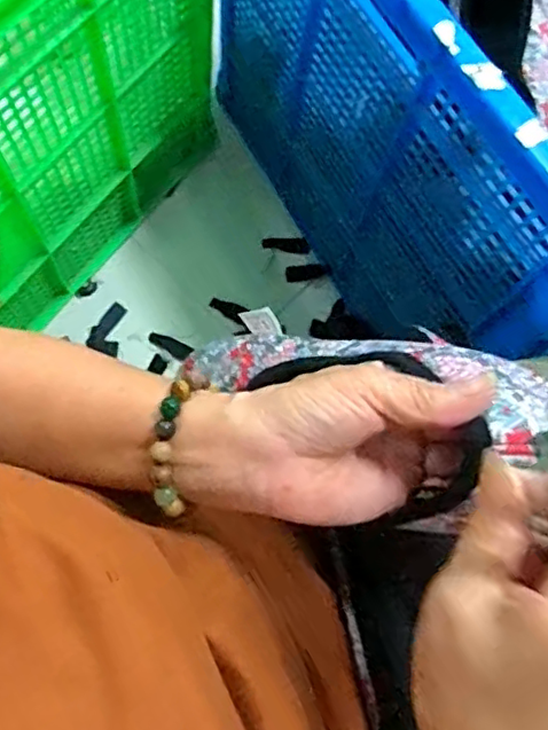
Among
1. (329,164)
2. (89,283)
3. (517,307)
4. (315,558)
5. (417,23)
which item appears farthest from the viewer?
(89,283)

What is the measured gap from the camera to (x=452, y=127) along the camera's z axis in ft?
1.895

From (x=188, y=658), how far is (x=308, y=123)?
0.701 meters

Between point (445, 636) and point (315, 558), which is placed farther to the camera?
point (315, 558)

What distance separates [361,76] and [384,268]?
232 mm

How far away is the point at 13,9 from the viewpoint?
49.3 cm

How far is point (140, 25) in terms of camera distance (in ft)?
2.222

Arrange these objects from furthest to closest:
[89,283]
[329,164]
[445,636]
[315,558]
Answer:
[89,283] → [329,164] → [315,558] → [445,636]

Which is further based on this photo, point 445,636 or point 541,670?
point 445,636

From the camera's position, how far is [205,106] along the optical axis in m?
0.952

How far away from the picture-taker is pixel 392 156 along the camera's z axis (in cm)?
68.4

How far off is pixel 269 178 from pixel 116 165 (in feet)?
0.865

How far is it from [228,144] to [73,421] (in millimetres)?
774

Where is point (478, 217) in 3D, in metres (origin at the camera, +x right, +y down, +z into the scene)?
(0.188, -0.139, 0.615)

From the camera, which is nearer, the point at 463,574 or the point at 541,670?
the point at 541,670

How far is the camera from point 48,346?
1.122 ft

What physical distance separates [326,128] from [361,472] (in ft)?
1.919

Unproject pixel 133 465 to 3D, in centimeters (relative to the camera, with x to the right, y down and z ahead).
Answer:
(-6.7, 4.6, 31.8)

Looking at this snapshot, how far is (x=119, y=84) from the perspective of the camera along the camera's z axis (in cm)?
71.6

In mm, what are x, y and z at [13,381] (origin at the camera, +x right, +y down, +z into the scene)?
(-131, 7, 329)

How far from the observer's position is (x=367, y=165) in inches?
29.41

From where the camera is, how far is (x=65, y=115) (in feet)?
2.196

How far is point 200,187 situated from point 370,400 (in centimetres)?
79.9
